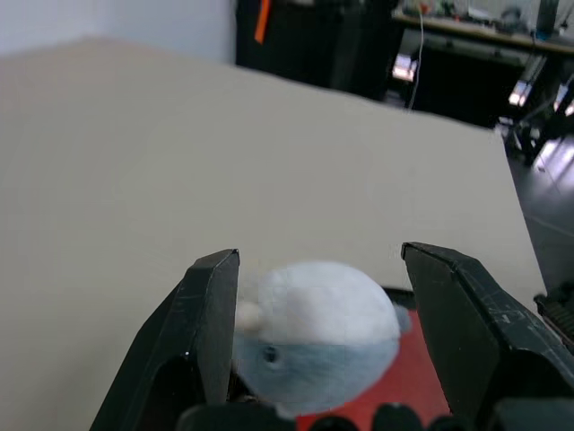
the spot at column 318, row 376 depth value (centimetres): 12.7
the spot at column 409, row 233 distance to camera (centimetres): 30.0
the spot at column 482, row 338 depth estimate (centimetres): 6.6
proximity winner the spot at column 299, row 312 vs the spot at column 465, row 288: spot at column 465, row 288
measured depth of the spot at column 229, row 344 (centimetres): 8.3
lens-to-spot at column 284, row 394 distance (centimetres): 12.8
